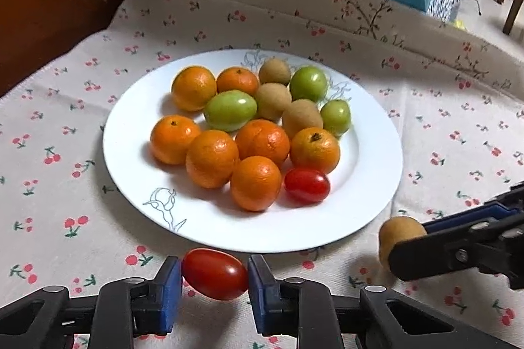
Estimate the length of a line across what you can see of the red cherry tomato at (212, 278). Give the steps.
True size ≈ 1.9 cm
Edges: (206, 295), (223, 252)
Apparent size = √((223 − 206)² + (295 − 252)²) = 46 px
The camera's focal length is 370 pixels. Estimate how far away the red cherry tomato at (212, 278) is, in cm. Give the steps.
Depth = focal length × true size ÷ apparent size = 370 × 1.9 ÷ 46 = 15.3 cm
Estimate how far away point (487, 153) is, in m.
0.245
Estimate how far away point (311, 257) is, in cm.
19.1
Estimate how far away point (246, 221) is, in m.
0.198
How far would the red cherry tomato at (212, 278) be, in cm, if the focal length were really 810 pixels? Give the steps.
Depth = focal length × true size ÷ apparent size = 810 × 1.9 ÷ 46 = 33.5 cm
